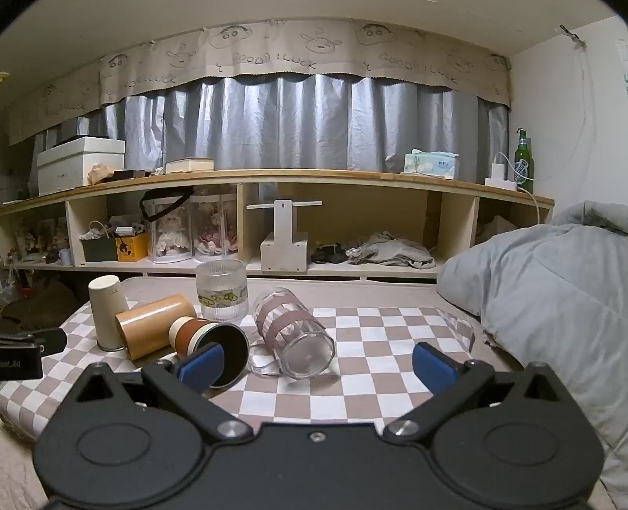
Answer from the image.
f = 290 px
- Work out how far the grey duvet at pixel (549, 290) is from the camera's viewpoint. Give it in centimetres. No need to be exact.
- 41 cm.
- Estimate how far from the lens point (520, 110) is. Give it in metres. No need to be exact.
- 0.86 m.
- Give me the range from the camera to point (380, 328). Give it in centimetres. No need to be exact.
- 46 cm.
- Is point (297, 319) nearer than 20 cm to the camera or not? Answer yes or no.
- No.
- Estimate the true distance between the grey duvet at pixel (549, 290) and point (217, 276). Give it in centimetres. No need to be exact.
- 56 cm.
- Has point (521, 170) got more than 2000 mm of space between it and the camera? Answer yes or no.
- No.
